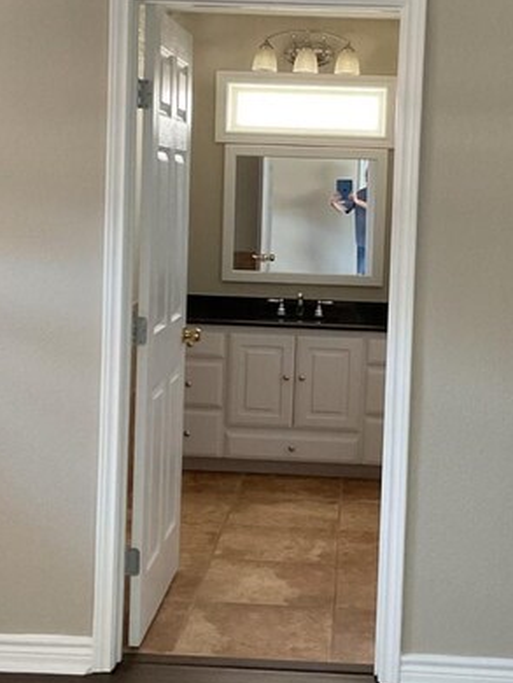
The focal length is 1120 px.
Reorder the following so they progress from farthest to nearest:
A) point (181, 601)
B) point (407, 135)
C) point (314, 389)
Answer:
point (314, 389) → point (181, 601) → point (407, 135)

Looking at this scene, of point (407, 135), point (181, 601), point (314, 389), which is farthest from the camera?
point (314, 389)

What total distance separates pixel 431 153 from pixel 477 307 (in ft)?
1.62

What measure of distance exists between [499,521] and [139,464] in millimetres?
1183

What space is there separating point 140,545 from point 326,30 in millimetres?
3588

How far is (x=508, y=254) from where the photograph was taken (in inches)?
134

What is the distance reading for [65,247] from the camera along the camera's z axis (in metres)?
3.49

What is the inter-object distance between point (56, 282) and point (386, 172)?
3170mm

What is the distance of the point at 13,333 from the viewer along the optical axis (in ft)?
11.6

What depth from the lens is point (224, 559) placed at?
15.8ft

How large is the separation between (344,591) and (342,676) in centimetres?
85

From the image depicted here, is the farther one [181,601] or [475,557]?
[181,601]

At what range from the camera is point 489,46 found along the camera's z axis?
3342 millimetres

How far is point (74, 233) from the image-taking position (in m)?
3.48

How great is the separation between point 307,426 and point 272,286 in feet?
2.84

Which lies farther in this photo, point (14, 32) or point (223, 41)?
point (223, 41)

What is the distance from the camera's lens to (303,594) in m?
4.41

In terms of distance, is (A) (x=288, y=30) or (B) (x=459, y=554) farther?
(A) (x=288, y=30)

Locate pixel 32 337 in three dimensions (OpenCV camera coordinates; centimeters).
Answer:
(-70, -2, 353)

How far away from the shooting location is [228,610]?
13.8ft

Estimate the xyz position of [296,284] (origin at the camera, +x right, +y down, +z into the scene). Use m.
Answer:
(0.23, -0.33, 6.41)

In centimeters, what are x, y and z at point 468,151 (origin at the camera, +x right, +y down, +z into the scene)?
(65, -58, 338)

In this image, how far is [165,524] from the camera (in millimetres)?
4220
